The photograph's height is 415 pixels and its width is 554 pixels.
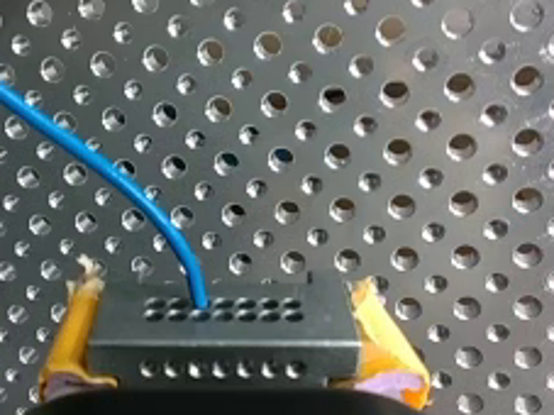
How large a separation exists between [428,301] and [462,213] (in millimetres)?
35

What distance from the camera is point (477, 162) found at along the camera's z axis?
0.25 metres

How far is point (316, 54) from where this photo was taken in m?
0.25

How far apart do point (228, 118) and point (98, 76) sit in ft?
0.16

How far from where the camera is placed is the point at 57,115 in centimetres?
26.7

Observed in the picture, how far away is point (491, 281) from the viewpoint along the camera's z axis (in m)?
0.27

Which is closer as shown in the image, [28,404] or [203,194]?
[203,194]

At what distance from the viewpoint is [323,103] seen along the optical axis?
0.834 feet

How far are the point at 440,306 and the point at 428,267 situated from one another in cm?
1.6

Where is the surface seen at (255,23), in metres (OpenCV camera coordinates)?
(-0.007, -0.062, 0.246)

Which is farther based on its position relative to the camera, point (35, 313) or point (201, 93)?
point (35, 313)

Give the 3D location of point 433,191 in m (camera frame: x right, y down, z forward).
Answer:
(0.053, -0.005, 0.258)

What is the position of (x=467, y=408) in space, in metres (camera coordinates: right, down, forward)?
(0.072, 0.077, 0.290)

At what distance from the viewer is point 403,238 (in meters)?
0.27

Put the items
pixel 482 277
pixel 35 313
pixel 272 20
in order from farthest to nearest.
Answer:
1. pixel 35 313
2. pixel 482 277
3. pixel 272 20

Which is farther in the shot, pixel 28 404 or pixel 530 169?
pixel 28 404

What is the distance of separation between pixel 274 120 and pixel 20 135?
0.10 m

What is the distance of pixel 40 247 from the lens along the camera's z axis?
0.29 m

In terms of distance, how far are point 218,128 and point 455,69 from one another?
0.08 m

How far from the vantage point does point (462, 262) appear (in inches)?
10.59

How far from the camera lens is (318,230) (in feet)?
0.90

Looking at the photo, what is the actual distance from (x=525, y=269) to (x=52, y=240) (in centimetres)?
17.8

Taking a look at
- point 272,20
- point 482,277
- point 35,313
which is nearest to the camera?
point 272,20
